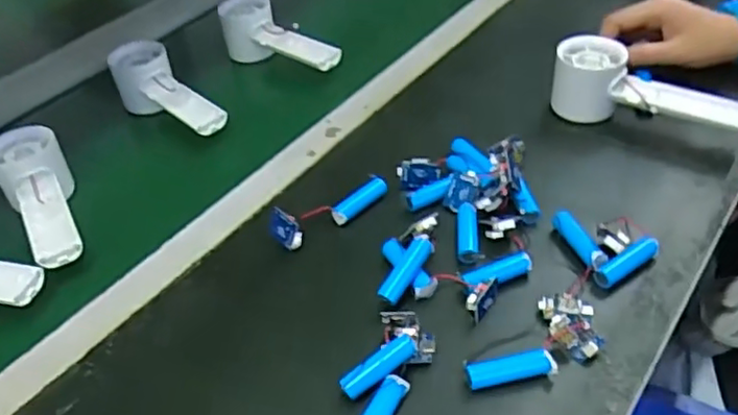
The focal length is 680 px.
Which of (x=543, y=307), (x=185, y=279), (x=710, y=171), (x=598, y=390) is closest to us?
(x=598, y=390)

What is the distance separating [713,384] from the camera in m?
0.64

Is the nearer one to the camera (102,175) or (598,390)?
(598,390)

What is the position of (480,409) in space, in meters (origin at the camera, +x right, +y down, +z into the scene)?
(0.067, 0.121, 0.405)

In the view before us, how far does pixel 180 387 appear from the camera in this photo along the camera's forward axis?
409mm

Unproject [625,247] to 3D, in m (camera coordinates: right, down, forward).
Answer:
(0.175, 0.028, 0.471)

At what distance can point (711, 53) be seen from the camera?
2.079 ft

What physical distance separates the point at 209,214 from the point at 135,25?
0.45m

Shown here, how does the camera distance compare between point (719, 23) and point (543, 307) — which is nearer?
point (543, 307)

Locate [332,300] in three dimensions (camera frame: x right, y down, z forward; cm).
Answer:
(-2.6, 6.6, 47.6)

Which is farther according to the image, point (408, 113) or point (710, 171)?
point (408, 113)

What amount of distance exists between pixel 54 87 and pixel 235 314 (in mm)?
450

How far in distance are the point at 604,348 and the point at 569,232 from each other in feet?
0.32

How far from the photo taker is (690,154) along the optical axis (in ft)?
1.86

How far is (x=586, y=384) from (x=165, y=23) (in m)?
0.71

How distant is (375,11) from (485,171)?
0.46 metres

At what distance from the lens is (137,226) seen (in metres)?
0.64

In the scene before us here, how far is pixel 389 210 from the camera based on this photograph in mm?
545

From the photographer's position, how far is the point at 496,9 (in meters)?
0.79

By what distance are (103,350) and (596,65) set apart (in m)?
0.46

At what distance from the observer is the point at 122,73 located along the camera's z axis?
67.9cm

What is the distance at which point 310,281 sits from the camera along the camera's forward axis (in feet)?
1.59

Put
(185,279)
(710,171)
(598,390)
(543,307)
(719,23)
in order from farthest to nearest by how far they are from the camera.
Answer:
(719,23)
(710,171)
(185,279)
(543,307)
(598,390)
